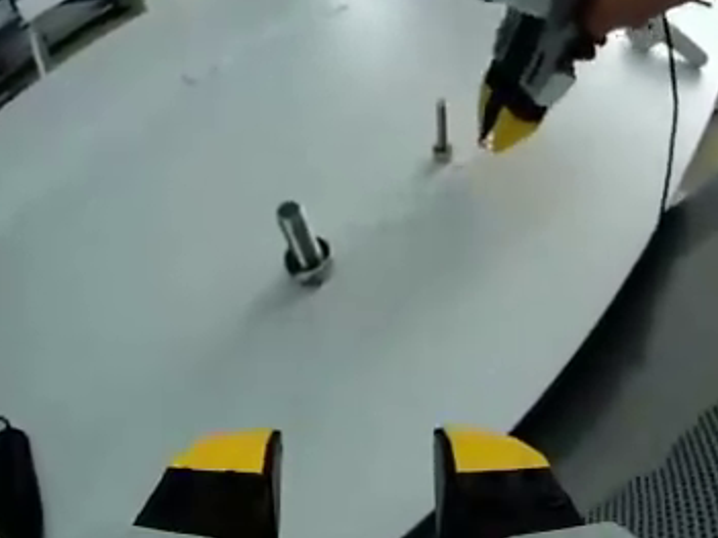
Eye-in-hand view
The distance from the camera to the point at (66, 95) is 25.9 inches.
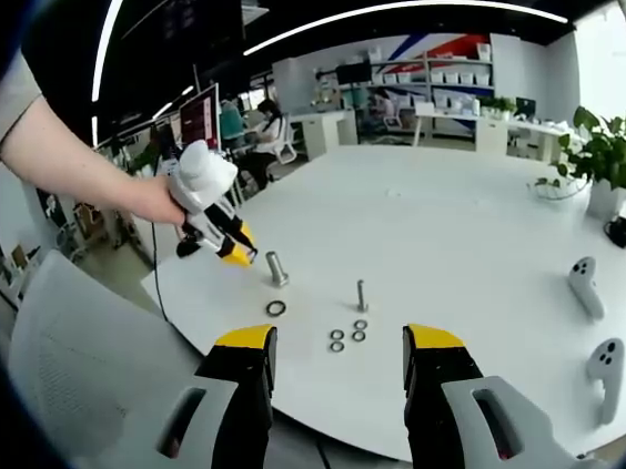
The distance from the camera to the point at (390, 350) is 10.3 inches.
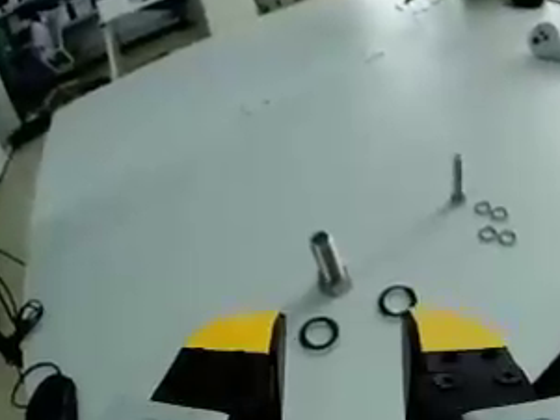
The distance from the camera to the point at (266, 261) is 16.0 inches.
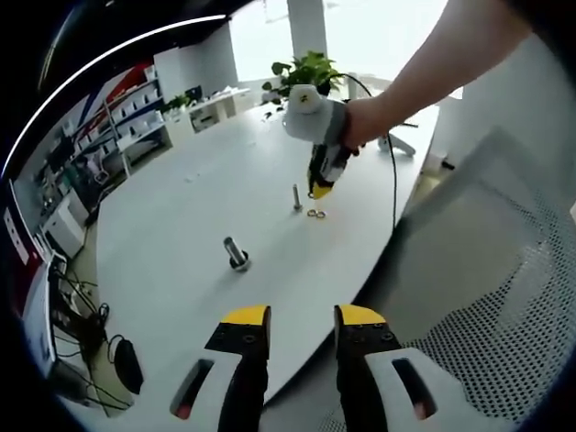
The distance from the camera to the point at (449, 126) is 55.0 inches.
